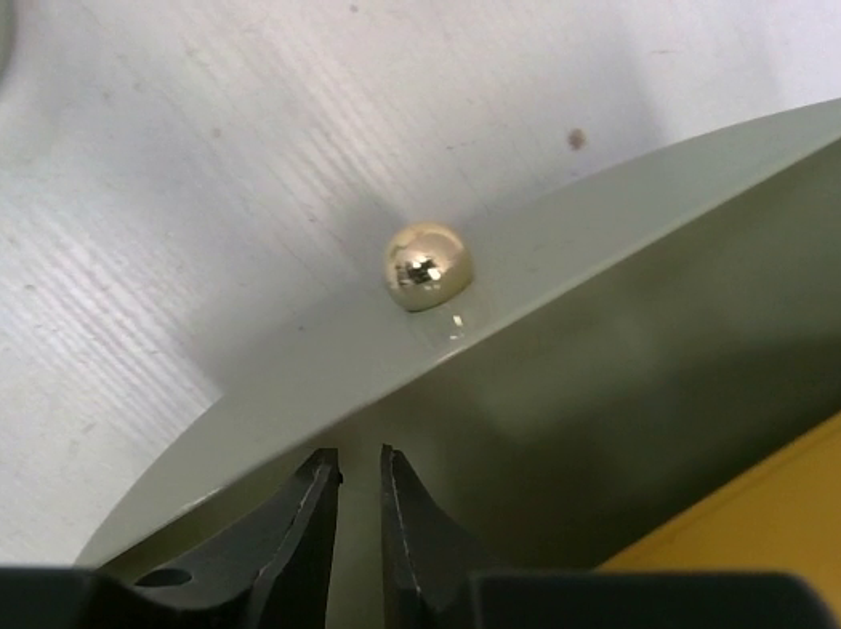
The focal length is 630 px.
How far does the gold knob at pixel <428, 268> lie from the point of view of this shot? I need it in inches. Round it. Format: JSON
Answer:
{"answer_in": 6}
